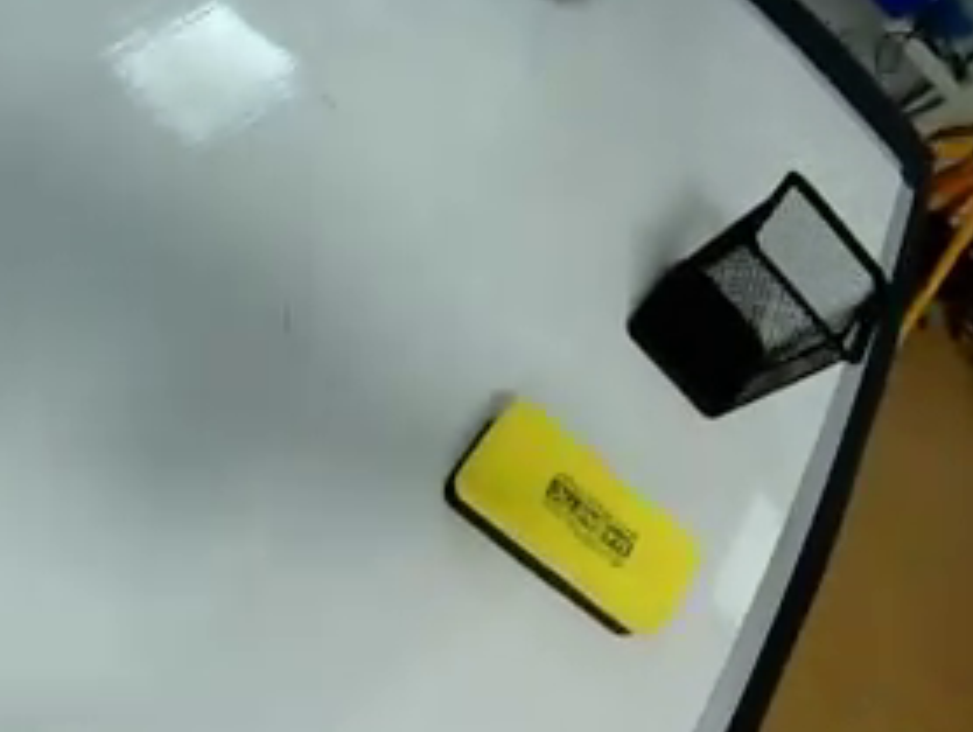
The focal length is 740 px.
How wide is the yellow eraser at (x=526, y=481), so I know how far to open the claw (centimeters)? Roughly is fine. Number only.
5

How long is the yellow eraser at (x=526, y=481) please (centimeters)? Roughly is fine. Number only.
11

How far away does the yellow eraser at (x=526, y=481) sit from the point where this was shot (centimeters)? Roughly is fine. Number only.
30

